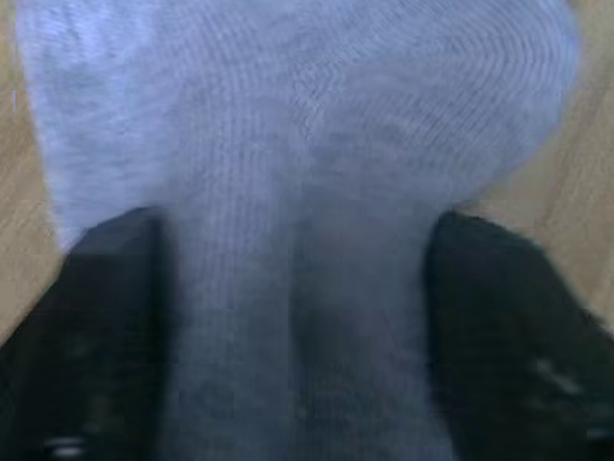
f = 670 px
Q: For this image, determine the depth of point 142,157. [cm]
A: 9.3 cm
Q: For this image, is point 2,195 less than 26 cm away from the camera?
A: Yes
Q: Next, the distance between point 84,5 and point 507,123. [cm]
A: 6.7 cm
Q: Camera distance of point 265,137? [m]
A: 0.089 m
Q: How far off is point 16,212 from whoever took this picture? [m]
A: 0.111 m
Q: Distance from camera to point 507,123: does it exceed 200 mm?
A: No
